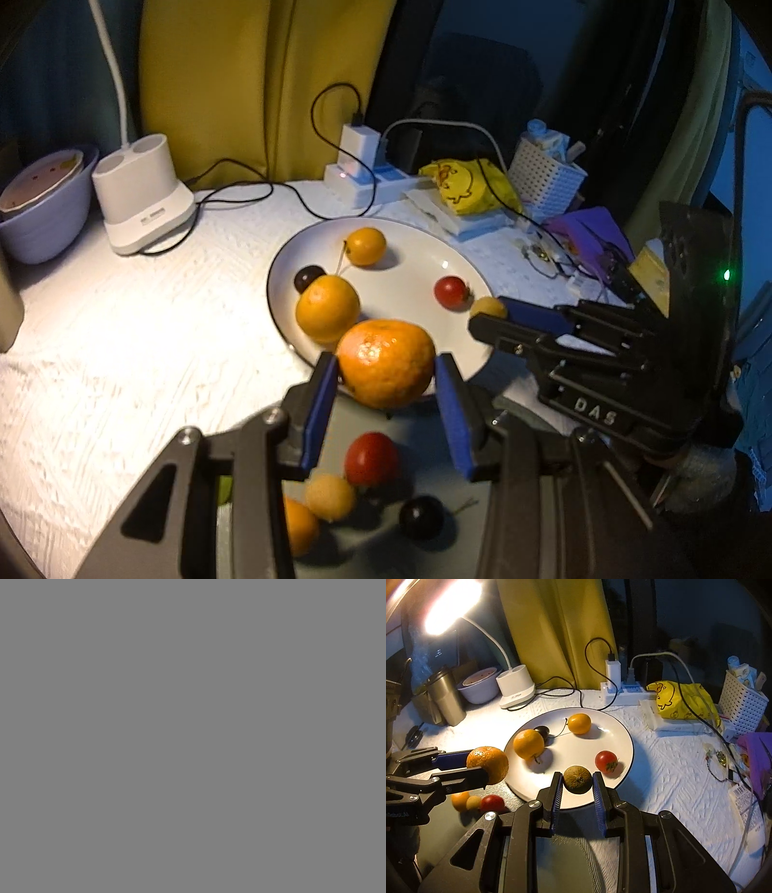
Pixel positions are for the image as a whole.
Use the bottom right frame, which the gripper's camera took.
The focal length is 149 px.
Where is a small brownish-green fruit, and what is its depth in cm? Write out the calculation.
Location: (578, 779)
Edge pixels: (563, 780), (592, 780)
Size in pixels = 592 - 563 = 29 px
True size ≈ 2.3 cm
Distance from the camera = focal length * true size / size in pixels = 149 * 2.3 / 29 = 11.8 cm
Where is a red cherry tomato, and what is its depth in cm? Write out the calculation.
Location: (606, 761)
Edge pixels: (596, 756), (616, 767)
Size in pixels = sqrt((616 - 596)^2 + (767 - 756)^2) = 23 px
True size ≈ 2.7 cm
Distance from the camera = focal length * true size / size in pixels = 149 * 2.7 / 23 = 17.5 cm
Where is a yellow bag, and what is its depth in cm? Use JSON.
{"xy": [680, 702], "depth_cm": 18.7}
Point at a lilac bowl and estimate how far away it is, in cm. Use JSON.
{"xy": [478, 687], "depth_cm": 31.9}
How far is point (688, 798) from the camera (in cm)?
13.6
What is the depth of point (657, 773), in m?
0.172
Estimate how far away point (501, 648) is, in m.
0.287
